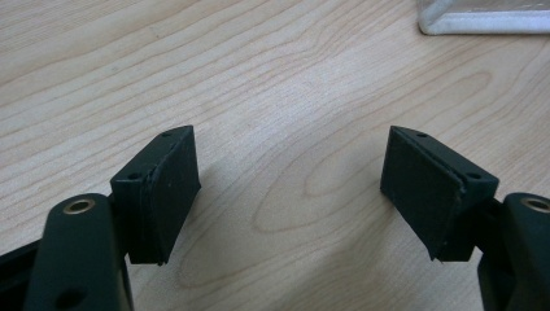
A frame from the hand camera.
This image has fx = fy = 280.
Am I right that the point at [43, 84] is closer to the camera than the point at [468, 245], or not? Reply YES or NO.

NO

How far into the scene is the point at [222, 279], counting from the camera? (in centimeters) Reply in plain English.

The camera is 9.2 centimetres from the point at [222, 279].

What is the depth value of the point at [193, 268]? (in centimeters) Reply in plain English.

It's about 9.3 centimetres away.

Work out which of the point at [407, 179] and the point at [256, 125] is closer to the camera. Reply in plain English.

That would be the point at [407, 179].

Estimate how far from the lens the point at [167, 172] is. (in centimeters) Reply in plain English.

Approximately 7.1 centimetres.

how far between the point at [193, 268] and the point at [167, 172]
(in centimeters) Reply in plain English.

Approximately 3.9 centimetres.

